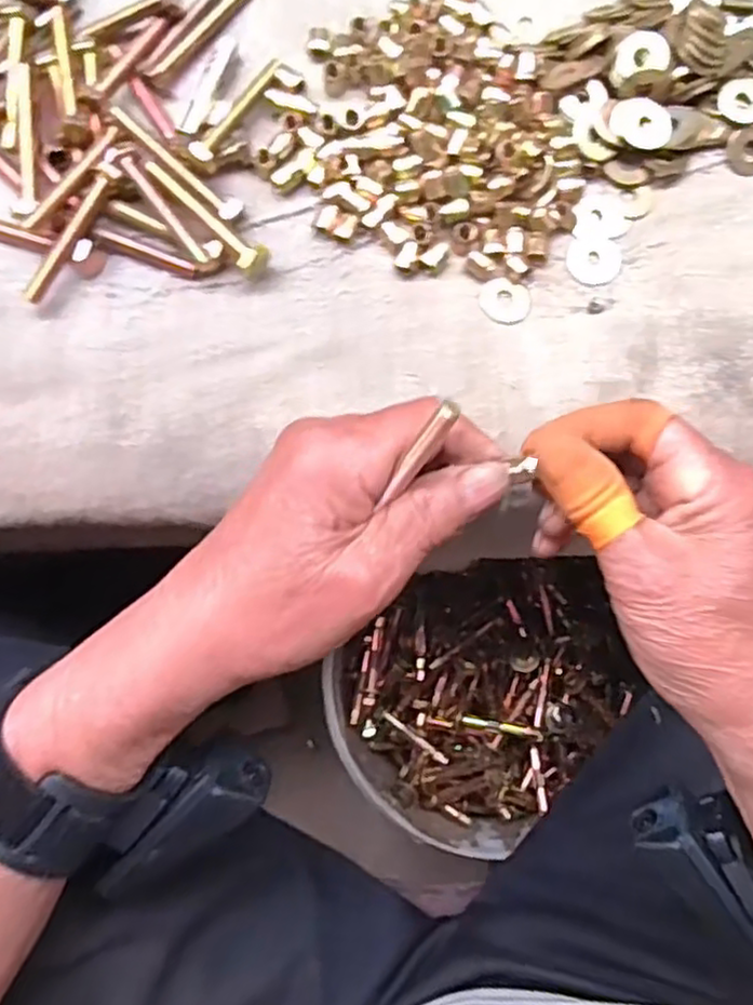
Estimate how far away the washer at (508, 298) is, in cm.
31.9
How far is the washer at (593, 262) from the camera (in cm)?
32.3
